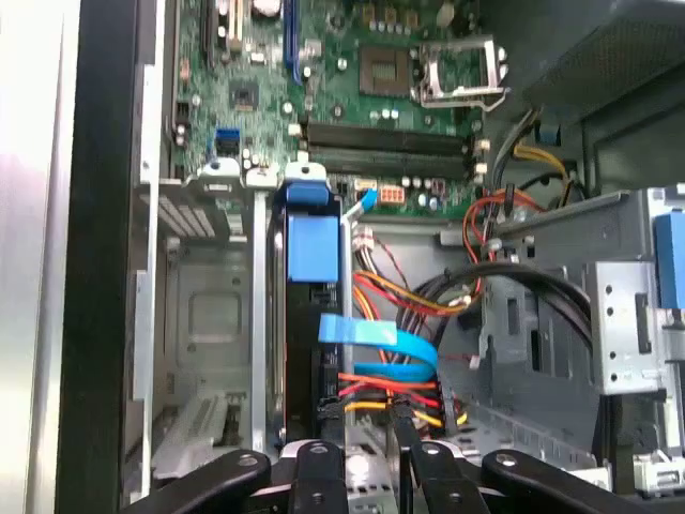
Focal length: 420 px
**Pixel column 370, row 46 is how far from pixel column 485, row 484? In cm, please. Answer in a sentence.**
Pixel column 370, row 46 lies at a distance from pixel column 485, row 484 of about 33.4 centimetres.

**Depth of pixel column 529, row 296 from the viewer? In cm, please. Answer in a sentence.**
The range from the camera to pixel column 529, row 296 is 30.8 centimetres.

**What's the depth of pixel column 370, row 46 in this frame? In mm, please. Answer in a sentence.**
Measured from the camera, pixel column 370, row 46 is 346 millimetres away.

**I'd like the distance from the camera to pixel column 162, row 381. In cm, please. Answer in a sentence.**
From the lens, pixel column 162, row 381 is about 28.0 centimetres away.

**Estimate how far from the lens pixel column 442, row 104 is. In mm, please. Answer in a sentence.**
Along the camera's viewing axis, pixel column 442, row 104 is 350 millimetres out.

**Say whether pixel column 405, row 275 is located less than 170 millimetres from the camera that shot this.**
no

